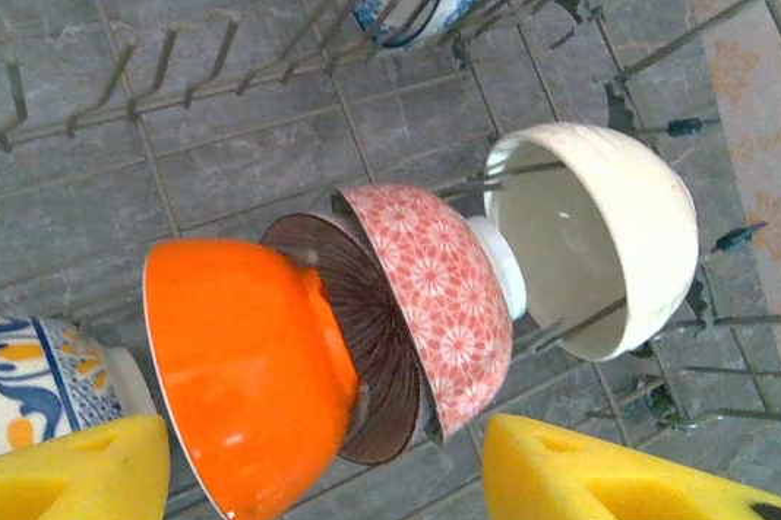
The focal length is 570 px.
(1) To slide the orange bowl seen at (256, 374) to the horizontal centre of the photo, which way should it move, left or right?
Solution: right
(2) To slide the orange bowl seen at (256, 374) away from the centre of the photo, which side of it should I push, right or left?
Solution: right
